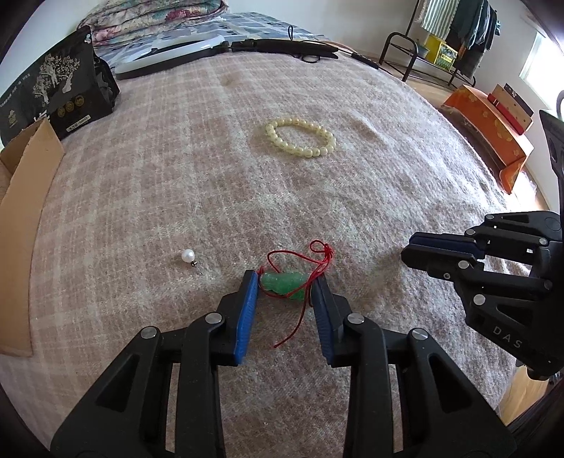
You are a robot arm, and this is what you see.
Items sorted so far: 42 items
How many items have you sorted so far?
42 items.

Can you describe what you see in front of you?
Black gripper fingers with blue pads are at a small green item with a red cord on a greyish-beige cloth, with a beaded bracelet, a small pearl-like piece, a cardboard box and a black bag around it, and clothes hanging in the background.

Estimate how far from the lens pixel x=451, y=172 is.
20.6cm

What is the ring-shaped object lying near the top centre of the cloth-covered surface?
It is a bracelet made of pale, pearl-like beads.

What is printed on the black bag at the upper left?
It has a light-coloured picture of a tree on it.

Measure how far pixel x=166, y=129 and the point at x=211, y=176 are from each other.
9.0cm

